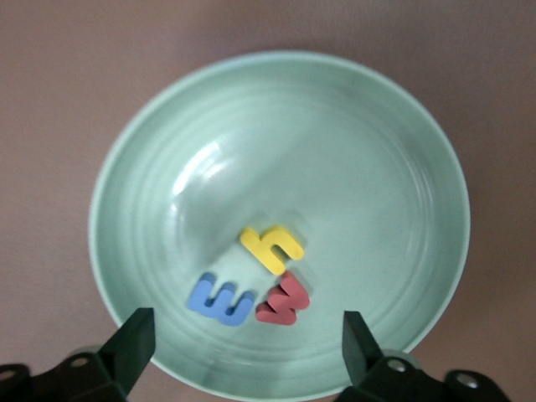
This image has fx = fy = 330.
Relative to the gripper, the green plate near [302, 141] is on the right.
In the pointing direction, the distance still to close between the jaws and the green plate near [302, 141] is 2 cm.
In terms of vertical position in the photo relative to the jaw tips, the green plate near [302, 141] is further up.
